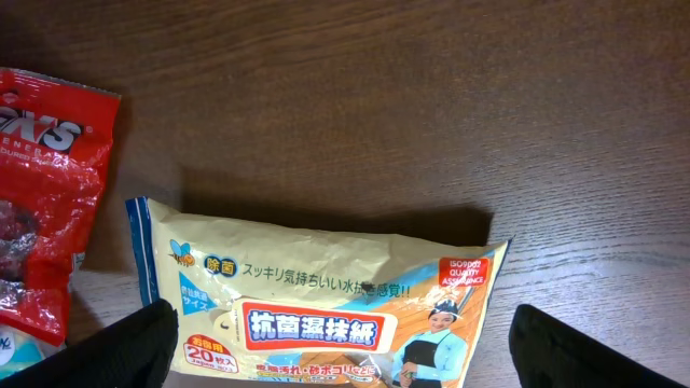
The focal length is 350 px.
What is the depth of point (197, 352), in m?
0.230
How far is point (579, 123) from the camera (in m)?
0.204
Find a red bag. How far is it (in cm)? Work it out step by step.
Location: (56, 112)
Endpoints: (18, 328), (60, 79)
Span in the image = sqrt((60 - 18)^2 + (328 - 79)^2) = 253 px
True span: about 15.8 cm
Depth = focal length * true span / span in the image = 350 * 15.8 / 253 = 21.9 cm
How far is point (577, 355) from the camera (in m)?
0.068
